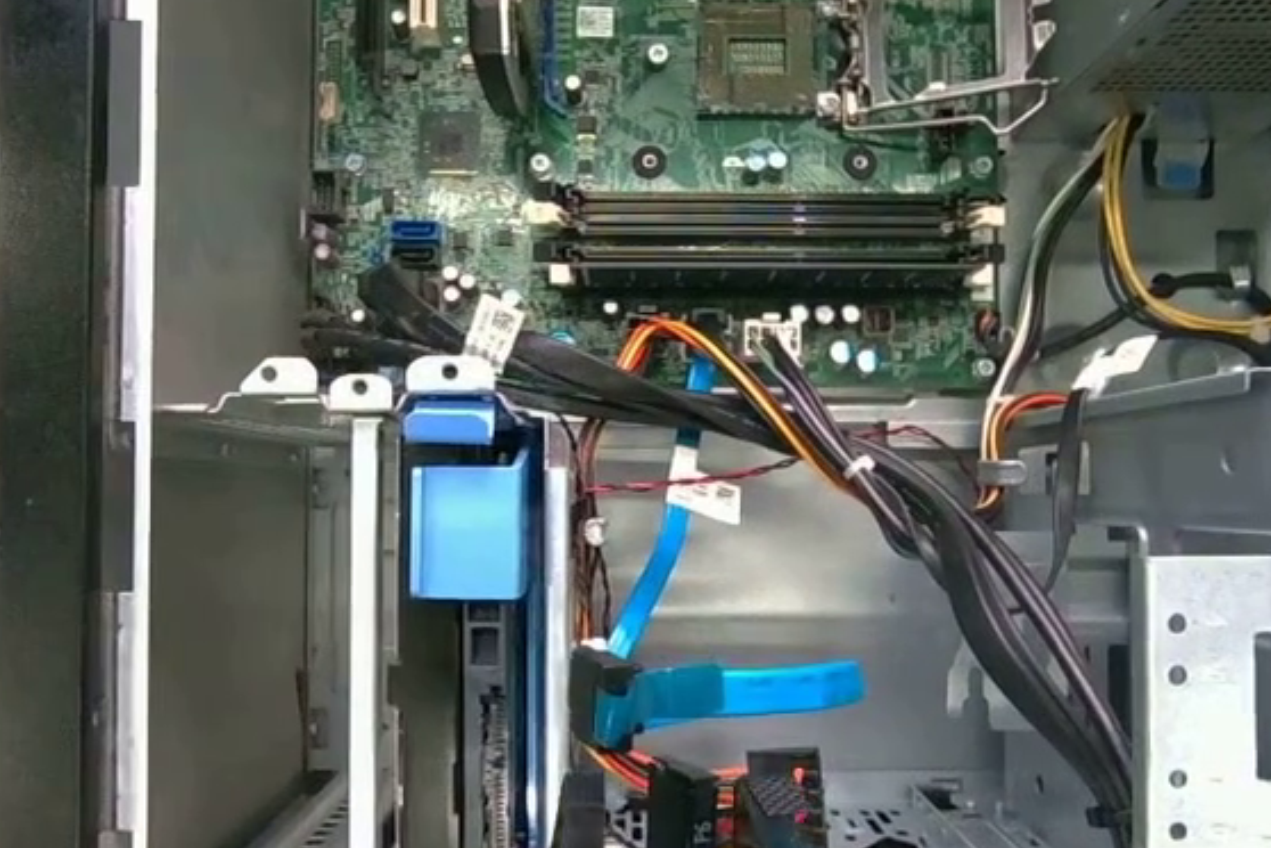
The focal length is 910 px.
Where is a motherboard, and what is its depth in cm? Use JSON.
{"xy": [588, 117], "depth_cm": 32.3}
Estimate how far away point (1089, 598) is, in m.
0.33
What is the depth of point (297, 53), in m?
0.31
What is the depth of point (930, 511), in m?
0.26
